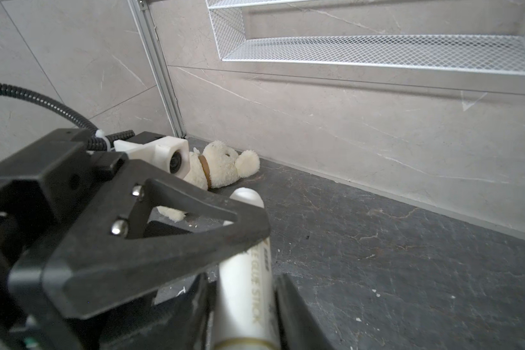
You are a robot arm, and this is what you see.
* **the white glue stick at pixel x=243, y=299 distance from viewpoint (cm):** 7.8
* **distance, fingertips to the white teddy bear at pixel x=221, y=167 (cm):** 43.0
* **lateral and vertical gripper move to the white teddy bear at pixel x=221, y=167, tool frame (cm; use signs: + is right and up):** -4.6, -16.2
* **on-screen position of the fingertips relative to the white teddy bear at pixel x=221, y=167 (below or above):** below
